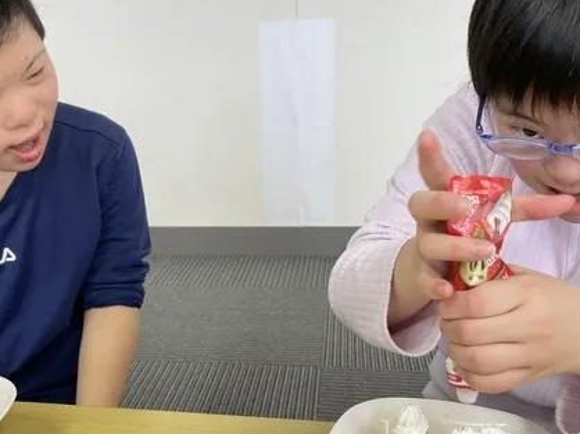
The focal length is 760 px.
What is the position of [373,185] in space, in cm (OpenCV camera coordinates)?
(29, -11, 267)

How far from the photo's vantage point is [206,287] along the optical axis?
2.55 meters

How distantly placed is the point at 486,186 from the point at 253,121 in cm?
213

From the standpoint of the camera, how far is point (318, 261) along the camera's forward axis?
275 cm

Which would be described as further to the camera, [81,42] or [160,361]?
[81,42]

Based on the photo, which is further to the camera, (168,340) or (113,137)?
(168,340)

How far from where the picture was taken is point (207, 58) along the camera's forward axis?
8.58 ft

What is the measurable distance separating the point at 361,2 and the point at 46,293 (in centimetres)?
175

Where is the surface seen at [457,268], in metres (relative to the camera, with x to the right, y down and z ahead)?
(0.12, 0.04, 0.57)

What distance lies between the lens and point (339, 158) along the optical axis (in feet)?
8.66

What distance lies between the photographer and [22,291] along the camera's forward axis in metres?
1.06

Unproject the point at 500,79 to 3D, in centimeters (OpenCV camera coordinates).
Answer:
(18, -12, 67)

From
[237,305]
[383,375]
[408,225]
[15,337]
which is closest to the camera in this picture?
[408,225]

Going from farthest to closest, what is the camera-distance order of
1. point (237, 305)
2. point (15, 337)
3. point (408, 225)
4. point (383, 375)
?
point (237, 305), point (383, 375), point (15, 337), point (408, 225)

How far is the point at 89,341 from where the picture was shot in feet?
3.54

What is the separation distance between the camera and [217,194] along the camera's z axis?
277 cm

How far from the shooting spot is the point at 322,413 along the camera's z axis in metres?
1.72

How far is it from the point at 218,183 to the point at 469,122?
6.24 ft

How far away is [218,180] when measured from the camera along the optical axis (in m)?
2.74

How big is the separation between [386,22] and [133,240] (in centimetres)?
163

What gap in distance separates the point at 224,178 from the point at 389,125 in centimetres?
60

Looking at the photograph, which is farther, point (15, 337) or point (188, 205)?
point (188, 205)

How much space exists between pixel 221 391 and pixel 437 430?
1248 mm
